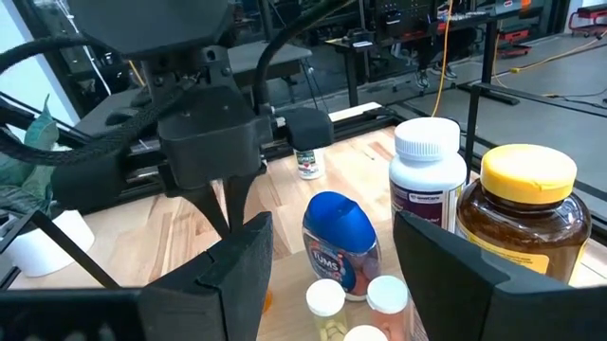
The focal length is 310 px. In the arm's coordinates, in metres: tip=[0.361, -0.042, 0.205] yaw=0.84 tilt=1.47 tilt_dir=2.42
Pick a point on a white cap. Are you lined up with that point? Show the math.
White cap: at (427, 140)
Spot straight below the gripper: below the picture
Offset right in the picture ≈ 0.076 m
Offset up in the picture ≈ 0.133 m
Picture right, in the arm's axes = (cos(yaw), sin(yaw)) = (cos(0.84), sin(0.84)) = (0.667, 0.745)
Picture up, in the arm's axes = (-sin(yaw), cos(yaw)) = (-0.745, 0.667)
Move = offset right * picture right + offset up * picture up = 0.076 * (0.667, 0.745) + 0.133 * (-0.745, 0.667) = (-0.048, 0.145) m
Goal = tip + move = (0.361, -0.042) + (-0.048, 0.145) = (0.313, 0.103) m
Distance to move = sqrt((-0.048)^2 + 0.145^2) = 0.153 m
Lined up (within 0.02 m)? 0.153 >= 0.02, so no
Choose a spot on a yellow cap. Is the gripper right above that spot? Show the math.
Yellow cap: at (527, 171)
Spot straight below the gripper: below the picture
Offset right in the picture ≈ 0.107 m
Offset up in the picture ≈ 0.061 m
Picture right, in the arm's axes = (cos(yaw), sin(yaw)) = (cos(0.84), sin(0.84)) = (0.667, 0.745)
Picture up, in the arm's axes = (-sin(yaw), cos(yaw)) = (-0.745, 0.667)
Move = offset right * picture right + offset up * picture up = 0.107 * (0.667, 0.745) + 0.061 * (-0.745, 0.667) = (0.026, 0.120) m
Goal = tip + move = (0.361, -0.042) + (0.026, 0.120) = (0.387, 0.078) m
Distance to move = sqrt(0.026^2 + 0.120^2) = 0.123 m
Lined up (within 0.02 m)? 0.123 >= 0.02, so no
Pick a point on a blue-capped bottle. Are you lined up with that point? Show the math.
Blue-capped bottle: at (340, 237)
Spot straight below the gripper: below the picture
Offset right in the picture ≈ -0.002 m
Offset up in the picture ≈ 0.096 m
Picture right, in the arm's axes = (cos(yaw), sin(yaw)) = (cos(0.84), sin(0.84)) = (0.667, 0.745)
Picture up, in the arm's axes = (-sin(yaw), cos(yaw)) = (-0.745, 0.667)
Move = offset right * picture right + offset up * picture up = -0.002 * (0.667, 0.745) + 0.096 * (-0.745, 0.667) = (-0.073, 0.063) m
Goal = tip + move = (0.361, -0.042) + (-0.073, 0.063) = (0.288, 0.021) m
Distance to move = sqrt((-0.073)^2 + 0.063^2) = 0.096 m
Lined up (within 0.02 m)? 0.096 >= 0.02, so no
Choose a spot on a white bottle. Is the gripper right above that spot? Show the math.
White bottle: at (427, 165)
Spot straight below the gripper: below the picture
Offset right in the picture ≈ 0.075 m
Offset up in the picture ≈ 0.130 m
Picture right, in the arm's axes = (cos(yaw), sin(yaw)) = (cos(0.84), sin(0.84)) = (0.667, 0.745)
Picture up, in the arm's axes = (-sin(yaw), cos(yaw)) = (-0.745, 0.667)
Move = offset right * picture right + offset up * picture up = 0.075 * (0.667, 0.745) + 0.130 * (-0.745, 0.667) = (-0.047, 0.143) m
Goal = tip + move = (0.361, -0.042) + (-0.047, 0.143) = (0.314, 0.101) m
Distance to move = sqrt((-0.047)^2 + 0.143^2) = 0.151 m
Lined up (within 0.02 m)? 0.151 >= 0.02, so no
